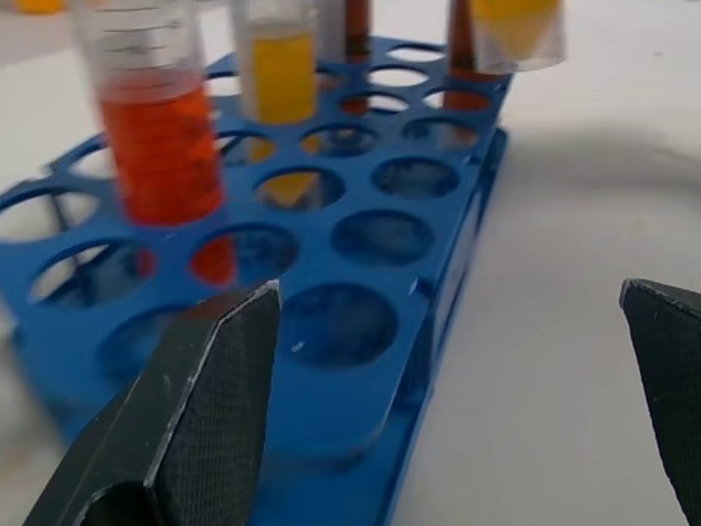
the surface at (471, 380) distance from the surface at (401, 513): 5 cm.
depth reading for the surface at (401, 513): 14 cm.
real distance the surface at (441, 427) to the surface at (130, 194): 11 cm.
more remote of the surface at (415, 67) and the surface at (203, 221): The surface at (415, 67).
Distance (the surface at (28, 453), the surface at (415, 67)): 21 cm.
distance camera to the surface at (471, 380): 18 cm.
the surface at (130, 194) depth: 17 cm.
